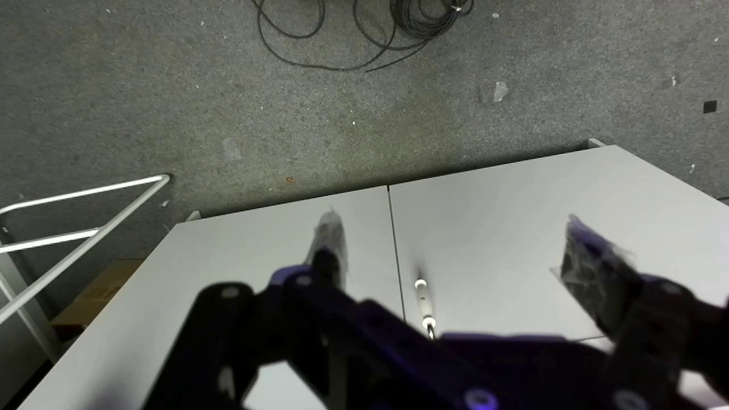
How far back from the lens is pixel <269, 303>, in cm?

roughly 12 centimeters

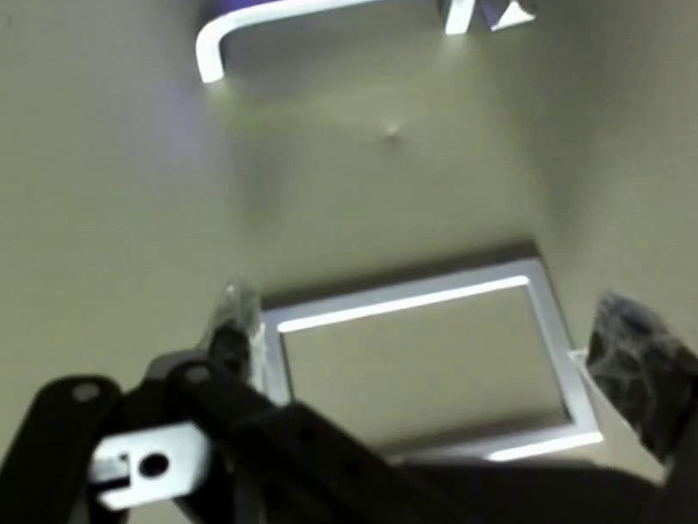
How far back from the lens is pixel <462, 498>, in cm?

roughly 9 centimeters

